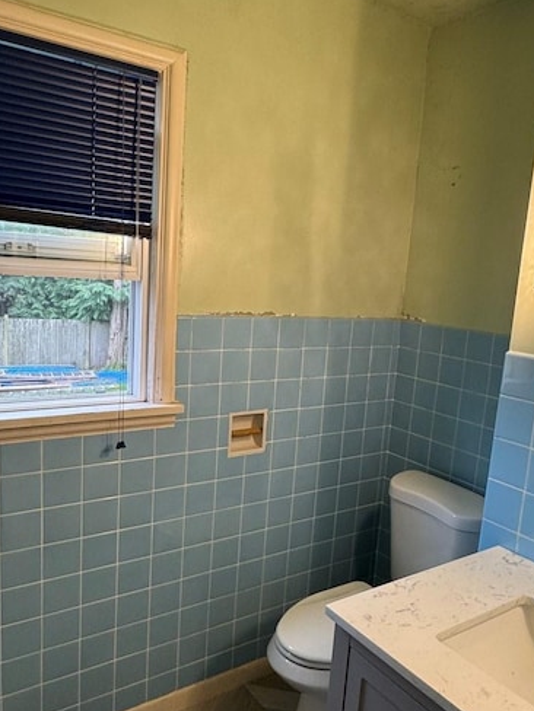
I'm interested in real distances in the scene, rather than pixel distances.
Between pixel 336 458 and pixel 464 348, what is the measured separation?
2.08ft

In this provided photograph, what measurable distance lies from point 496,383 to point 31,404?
4.80ft

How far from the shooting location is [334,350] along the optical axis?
217 centimetres

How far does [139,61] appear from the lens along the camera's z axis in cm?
167

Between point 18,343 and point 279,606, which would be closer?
point 18,343

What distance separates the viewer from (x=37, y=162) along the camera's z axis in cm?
159

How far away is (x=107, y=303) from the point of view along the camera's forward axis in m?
1.80

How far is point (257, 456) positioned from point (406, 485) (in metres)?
0.53

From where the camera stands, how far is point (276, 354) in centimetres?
203

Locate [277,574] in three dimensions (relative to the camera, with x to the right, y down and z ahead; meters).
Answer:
(0.04, 0.83, 2.18)

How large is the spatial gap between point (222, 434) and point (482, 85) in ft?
4.86

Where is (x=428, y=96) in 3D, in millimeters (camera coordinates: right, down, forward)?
(604, -960, 2211)

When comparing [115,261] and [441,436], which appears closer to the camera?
[115,261]

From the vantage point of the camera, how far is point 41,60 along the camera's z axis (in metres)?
1.58

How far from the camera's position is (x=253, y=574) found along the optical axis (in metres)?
2.12

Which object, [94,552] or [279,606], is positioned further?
[279,606]

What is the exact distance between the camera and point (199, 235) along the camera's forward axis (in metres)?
1.83

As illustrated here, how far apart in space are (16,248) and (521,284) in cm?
131

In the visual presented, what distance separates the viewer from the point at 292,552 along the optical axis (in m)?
2.20

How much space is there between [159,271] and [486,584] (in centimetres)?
122

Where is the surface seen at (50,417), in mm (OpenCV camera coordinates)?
(-587, 172, 1636)
